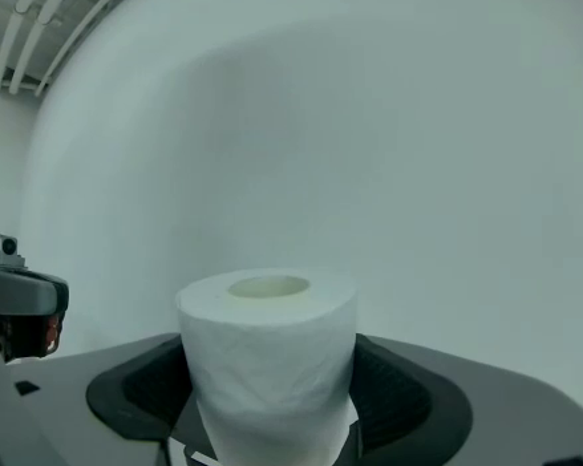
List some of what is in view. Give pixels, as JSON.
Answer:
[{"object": "toilet paper roll", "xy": [268, 376]}]

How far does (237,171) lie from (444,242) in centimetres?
22.0

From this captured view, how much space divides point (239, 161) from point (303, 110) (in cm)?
8.9

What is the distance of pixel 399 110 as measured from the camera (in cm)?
17.5

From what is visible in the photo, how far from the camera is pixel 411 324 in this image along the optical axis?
0.166m

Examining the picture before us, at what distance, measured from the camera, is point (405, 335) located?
0.166 metres

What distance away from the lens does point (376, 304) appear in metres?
0.174

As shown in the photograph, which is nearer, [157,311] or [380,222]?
[380,222]

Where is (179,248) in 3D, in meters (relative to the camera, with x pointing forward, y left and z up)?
(0.229, 0.140, -0.020)

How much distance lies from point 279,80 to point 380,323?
28.4 centimetres

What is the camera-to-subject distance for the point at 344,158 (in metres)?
0.186

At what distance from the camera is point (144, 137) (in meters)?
0.259

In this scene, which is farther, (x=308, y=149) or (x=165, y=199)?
(x=165, y=199)

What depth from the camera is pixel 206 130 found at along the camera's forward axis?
22.7cm

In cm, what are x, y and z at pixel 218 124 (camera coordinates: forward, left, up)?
(22.3, 8.9, 13.8)

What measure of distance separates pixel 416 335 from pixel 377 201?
0.429ft

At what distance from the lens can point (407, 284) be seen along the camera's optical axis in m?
0.169

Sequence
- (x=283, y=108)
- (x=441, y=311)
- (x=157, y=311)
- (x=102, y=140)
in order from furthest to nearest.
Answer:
(x=102, y=140) → (x=157, y=311) → (x=283, y=108) → (x=441, y=311)
